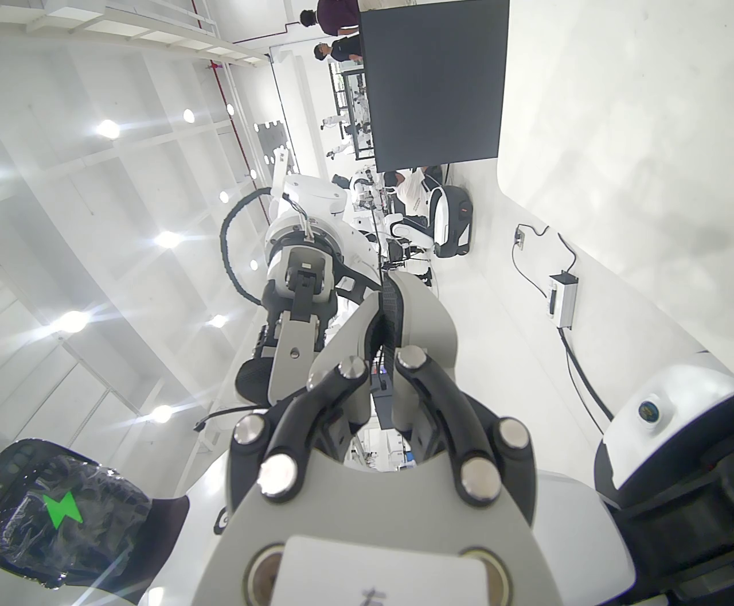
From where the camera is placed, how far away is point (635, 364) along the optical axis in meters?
1.020

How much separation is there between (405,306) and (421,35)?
5.334 ft

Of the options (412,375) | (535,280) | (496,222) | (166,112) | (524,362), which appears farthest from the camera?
(166,112)

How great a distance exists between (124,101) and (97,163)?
110.1cm

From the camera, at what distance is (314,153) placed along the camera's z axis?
5.332 metres

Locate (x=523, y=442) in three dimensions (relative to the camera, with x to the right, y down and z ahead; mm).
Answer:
(36, 38, 67)

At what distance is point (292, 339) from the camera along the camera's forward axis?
0.158 meters

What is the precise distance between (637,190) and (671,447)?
668mm

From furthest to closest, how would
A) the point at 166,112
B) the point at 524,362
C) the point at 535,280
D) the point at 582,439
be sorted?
the point at 166,112, the point at 524,362, the point at 535,280, the point at 582,439

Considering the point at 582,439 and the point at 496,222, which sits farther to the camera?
the point at 496,222

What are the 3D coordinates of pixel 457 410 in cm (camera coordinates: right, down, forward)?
(2.0, 3.2, 7.1)

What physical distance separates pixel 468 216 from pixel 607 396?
2089mm

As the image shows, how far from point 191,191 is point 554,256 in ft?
16.303

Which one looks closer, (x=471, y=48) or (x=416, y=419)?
(x=416, y=419)

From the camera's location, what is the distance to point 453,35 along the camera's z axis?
3.954 ft

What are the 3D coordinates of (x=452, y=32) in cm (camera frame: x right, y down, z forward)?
(32.8, -116.3, 120.1)

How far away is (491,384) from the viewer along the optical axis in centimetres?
252.3

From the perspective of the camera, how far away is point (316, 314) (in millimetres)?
187

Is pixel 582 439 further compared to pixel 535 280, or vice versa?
pixel 535 280

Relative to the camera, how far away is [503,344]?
2.248 m

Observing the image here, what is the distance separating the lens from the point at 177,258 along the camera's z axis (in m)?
3.656

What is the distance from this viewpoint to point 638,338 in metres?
1.004

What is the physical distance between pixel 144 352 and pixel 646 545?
4.418m
